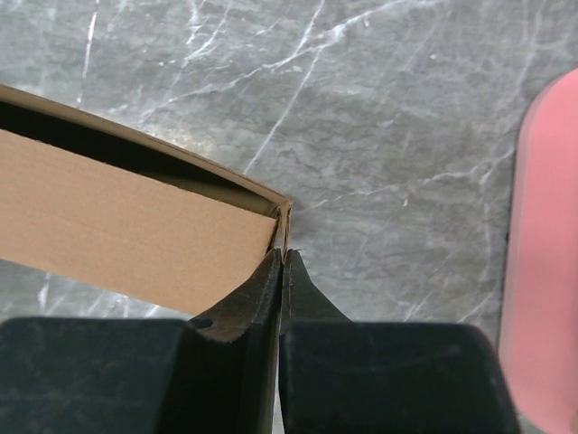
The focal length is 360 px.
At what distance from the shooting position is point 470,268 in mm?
383

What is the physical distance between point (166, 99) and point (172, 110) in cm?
1.2

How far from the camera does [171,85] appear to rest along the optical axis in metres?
0.344

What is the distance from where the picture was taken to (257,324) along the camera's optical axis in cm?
7.4

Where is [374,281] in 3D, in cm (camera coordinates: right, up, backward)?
(8.3, -7.0, -37.5)

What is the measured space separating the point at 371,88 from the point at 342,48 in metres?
0.049

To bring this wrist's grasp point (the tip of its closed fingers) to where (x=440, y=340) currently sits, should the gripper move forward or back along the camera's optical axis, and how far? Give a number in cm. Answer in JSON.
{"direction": "back", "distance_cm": 11.7}

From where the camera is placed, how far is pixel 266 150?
356 millimetres

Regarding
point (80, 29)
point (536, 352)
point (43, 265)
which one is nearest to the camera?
point (43, 265)

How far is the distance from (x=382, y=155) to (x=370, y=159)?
0.043 feet

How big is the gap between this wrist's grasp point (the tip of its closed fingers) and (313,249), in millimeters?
220

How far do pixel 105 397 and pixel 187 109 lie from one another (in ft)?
1.150

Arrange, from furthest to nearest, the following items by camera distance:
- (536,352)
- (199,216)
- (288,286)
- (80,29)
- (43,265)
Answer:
(536,352)
(80,29)
(43,265)
(199,216)
(288,286)

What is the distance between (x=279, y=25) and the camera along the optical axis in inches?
13.74

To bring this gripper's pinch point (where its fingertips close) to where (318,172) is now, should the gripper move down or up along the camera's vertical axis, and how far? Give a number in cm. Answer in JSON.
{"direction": "up", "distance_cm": 6.2}

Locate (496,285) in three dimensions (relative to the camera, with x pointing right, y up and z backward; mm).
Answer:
(220, -77, -387)

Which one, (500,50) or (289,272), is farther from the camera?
(500,50)

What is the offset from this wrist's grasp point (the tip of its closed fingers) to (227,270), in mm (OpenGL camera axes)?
(-27, -8, -20)

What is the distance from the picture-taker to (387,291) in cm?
37.7

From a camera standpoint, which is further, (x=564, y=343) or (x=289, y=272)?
(x=564, y=343)

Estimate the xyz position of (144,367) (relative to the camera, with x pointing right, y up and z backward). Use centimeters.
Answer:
(-1.3, -1.3, -3.1)

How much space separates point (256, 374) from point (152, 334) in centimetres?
3.2

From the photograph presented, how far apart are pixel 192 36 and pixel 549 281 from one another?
0.435 m

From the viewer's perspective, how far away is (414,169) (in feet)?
1.215

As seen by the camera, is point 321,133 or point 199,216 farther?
point 321,133

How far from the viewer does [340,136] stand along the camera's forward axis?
0.361 metres

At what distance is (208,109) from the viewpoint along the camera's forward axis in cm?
34.9
